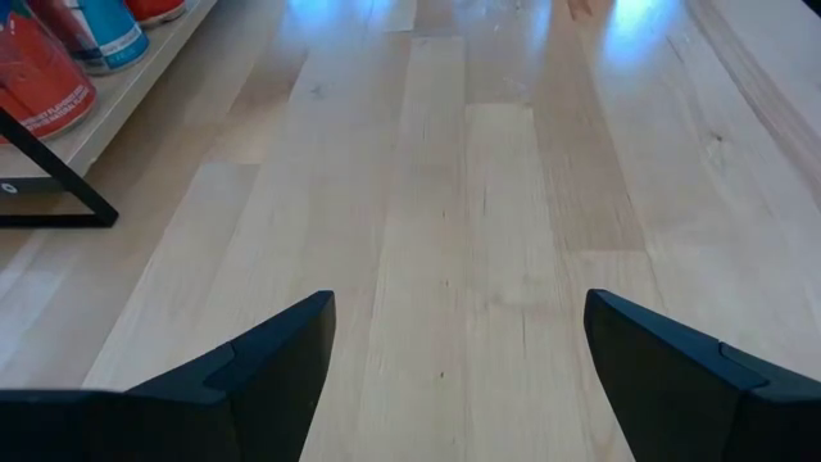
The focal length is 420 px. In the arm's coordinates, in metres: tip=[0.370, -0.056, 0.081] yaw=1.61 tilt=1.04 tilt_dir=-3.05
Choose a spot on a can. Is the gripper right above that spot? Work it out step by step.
Can: pixel (95, 26)
Spot straight below the gripper: (455, 412)
Gap right in the picture ≈ -0.221 m
Gap up in the picture ≈ 0.221 m
Picture right, in the arm's axes = (cos(yaw), sin(yaw)) = (cos(1.61), sin(1.61)) = (-0.039, 0.999)
Picture up, in the arm's axes = (-sin(yaw), cos(yaw)) = (-0.999, -0.039)
Move = gap right × picture right + gap up × picture up = -0.221 × (-0.039, 0.999) + 0.221 × (-0.999, -0.039) = (-0.212, -0.229) m
Target = tip + move = (0.370, -0.056) + (-0.212, -0.229) = (0.158, -0.285) m
Length of the move = √((-0.212)² + (-0.229)²) = 0.312 m
Lined up (within 0.02 m)? 0.312 ≥ 0.02, so no
